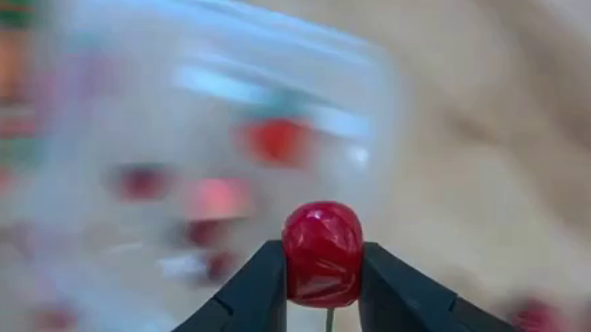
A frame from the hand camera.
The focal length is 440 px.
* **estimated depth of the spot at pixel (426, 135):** 22.1cm.
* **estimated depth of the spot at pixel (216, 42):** 26.0cm.
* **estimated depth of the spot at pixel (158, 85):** 27.7cm.
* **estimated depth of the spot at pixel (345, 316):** 24.0cm.
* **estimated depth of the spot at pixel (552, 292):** 20.2cm.
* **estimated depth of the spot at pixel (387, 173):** 22.6cm.
